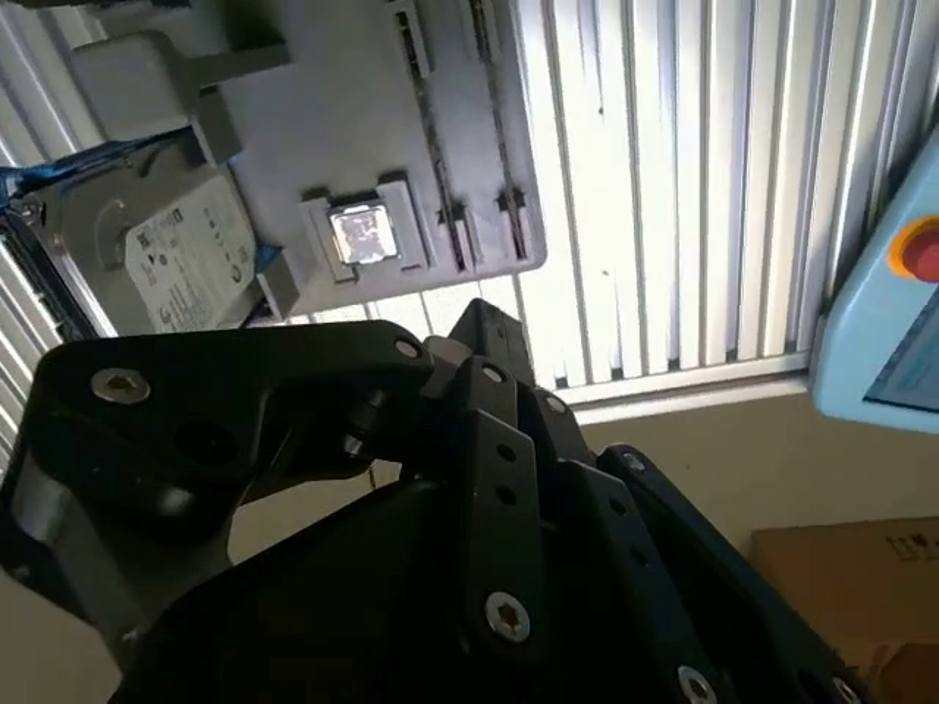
Jaw opening for the processor chip at <363, 233>?
a. 0.7 inches
b. 0.4 inches
c. 2.5 inches
d. 1.4 inches
d. 1.4 inches
Quick one: depth of the processor chip at <363, 233>?
a. 23.7 inches
b. 13.4 inches
b. 13.4 inches
